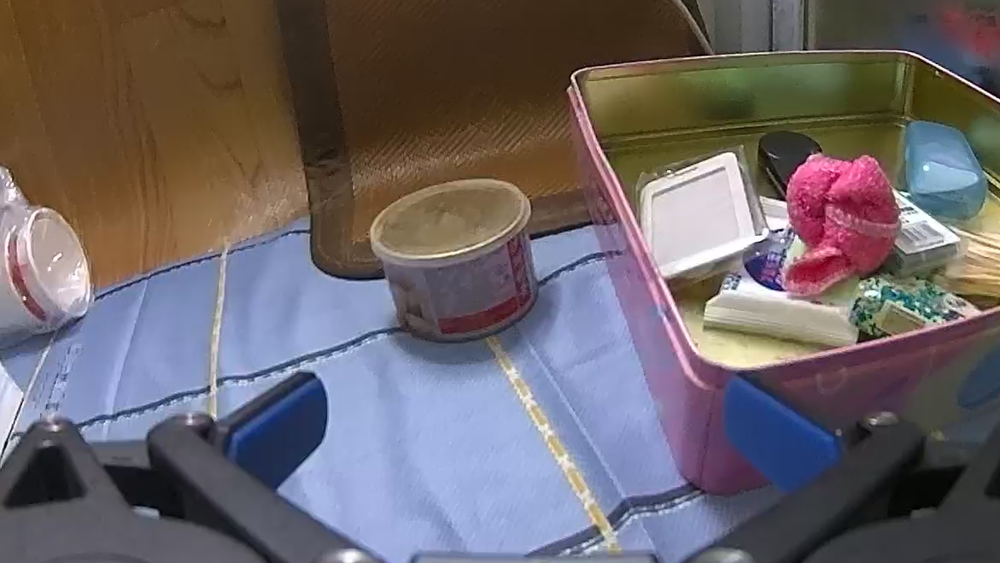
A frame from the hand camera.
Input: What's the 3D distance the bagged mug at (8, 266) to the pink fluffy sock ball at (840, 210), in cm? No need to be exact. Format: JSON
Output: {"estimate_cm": 54}
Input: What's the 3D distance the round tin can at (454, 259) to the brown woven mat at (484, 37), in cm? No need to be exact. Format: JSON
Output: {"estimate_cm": 27}
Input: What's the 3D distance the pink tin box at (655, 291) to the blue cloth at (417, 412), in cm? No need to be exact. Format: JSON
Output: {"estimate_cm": 13}
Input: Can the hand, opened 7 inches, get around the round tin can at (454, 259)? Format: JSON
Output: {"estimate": true}
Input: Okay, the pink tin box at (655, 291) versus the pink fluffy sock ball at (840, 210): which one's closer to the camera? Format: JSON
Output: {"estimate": "pink tin box"}
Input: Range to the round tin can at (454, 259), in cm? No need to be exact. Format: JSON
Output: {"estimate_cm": 31}
